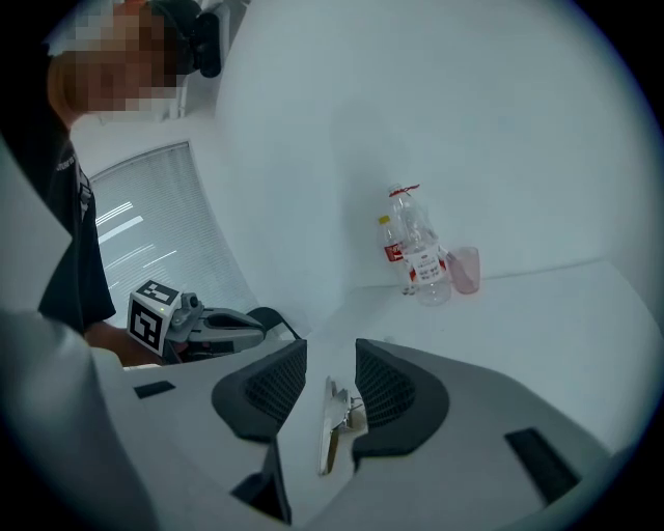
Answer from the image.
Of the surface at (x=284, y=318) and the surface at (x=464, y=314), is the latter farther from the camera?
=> No
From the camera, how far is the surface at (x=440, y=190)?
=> Relative to the camera, the surface at (x=440, y=190) sits at a depth of 29.0 cm.
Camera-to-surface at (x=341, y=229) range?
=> The surface at (x=341, y=229) sits 54.3 cm from the camera.
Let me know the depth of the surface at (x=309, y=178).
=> The distance from the camera to the surface at (x=309, y=178) is 53.5 cm.
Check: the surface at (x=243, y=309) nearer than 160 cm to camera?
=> Yes
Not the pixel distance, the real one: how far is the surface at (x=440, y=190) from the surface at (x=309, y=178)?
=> The straight-line distance between the surface at (x=440, y=190) and the surface at (x=309, y=178) is 43.3 cm.
